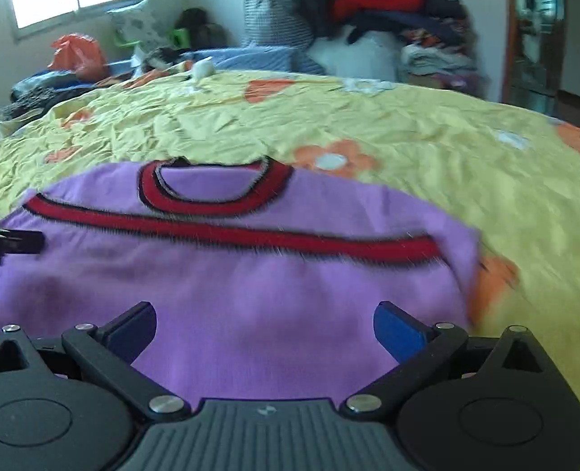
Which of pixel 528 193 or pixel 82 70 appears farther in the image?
pixel 82 70

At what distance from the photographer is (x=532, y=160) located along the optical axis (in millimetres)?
323

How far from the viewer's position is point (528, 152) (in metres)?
0.339

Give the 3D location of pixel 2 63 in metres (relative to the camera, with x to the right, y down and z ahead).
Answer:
(-1.833, -1.107, 1.343)

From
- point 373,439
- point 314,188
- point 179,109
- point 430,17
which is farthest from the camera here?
point 430,17

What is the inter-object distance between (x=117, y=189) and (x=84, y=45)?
1524 mm

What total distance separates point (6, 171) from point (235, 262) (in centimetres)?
52.9

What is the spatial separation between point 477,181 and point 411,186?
7.4 centimetres

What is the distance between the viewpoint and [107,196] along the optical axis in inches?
12.73

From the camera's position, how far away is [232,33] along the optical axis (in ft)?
8.327

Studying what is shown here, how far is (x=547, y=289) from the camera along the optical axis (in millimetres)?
187

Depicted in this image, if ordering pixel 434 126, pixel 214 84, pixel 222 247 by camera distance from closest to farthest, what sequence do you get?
pixel 222 247
pixel 434 126
pixel 214 84

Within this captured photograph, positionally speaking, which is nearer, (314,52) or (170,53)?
(170,53)

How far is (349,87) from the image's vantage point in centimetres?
56.1

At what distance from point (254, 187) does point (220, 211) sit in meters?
0.038

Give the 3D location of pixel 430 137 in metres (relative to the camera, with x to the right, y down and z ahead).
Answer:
(0.176, -0.120, 0.380)

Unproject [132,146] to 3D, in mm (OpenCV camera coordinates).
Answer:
(-225, -128, 434)

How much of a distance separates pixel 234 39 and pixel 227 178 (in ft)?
9.284

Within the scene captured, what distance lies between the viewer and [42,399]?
0.044m

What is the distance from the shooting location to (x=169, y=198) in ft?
1.008

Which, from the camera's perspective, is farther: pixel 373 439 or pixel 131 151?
pixel 131 151

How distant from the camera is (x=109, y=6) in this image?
1.865 metres

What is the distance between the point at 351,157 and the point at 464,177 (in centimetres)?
12.2
